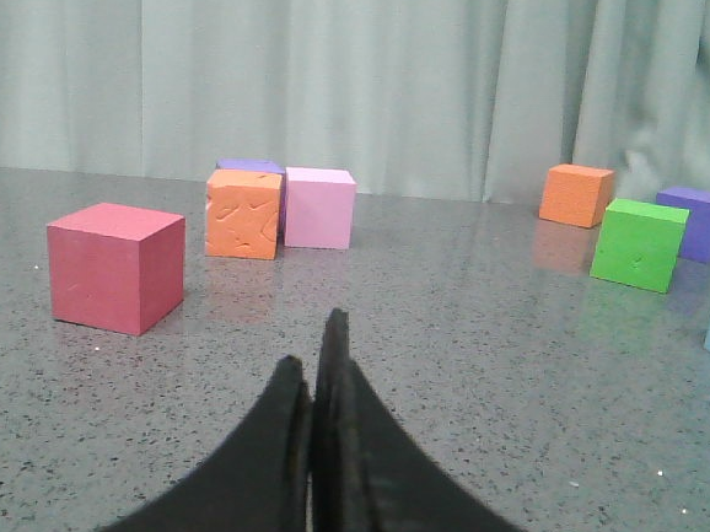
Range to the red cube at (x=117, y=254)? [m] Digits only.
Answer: 0.347
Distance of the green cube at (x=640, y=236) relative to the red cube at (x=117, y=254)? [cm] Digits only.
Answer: 41.1
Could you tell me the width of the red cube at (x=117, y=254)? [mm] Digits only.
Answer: 79
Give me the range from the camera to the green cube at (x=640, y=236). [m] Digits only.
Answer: 0.502
